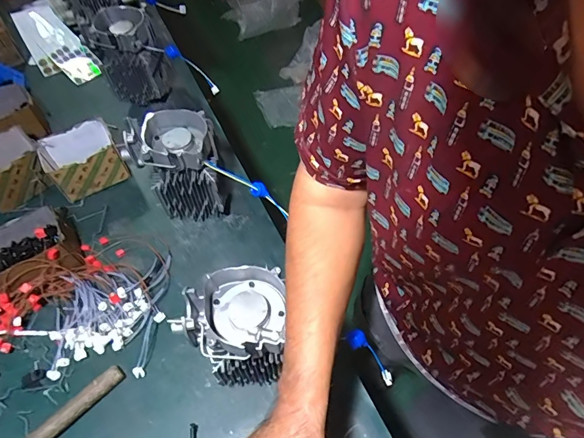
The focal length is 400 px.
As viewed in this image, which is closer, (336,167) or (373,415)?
(336,167)

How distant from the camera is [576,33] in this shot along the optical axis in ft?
0.553

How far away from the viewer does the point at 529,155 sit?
193 mm

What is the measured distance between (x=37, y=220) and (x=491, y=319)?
2.482 ft

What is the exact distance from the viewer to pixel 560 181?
18.6 centimetres

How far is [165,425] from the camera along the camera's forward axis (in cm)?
62.2

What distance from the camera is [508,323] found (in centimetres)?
28.0

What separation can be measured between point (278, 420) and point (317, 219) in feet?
0.671

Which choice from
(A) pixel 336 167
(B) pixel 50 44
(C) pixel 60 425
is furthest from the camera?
(B) pixel 50 44

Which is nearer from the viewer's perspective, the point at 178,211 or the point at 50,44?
the point at 178,211

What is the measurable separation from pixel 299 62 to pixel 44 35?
4.768 ft

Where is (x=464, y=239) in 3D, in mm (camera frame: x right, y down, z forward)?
(107, 13, 250)

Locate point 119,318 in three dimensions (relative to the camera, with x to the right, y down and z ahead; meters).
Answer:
(-0.300, 0.173, 0.702)

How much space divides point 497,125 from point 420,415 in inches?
44.90

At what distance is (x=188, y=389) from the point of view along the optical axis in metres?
0.655

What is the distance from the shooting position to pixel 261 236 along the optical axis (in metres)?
0.797

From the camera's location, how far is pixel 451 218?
0.817 feet

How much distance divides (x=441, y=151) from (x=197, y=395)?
57.8 centimetres

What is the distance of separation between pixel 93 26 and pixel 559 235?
96.9cm

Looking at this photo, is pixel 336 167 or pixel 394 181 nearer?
pixel 394 181

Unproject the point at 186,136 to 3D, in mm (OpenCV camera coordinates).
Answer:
(-183, -144, 704)

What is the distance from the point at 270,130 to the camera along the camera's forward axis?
6.487 ft

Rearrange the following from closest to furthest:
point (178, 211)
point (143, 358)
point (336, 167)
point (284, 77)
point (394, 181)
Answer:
point (394, 181) → point (336, 167) → point (143, 358) → point (178, 211) → point (284, 77)
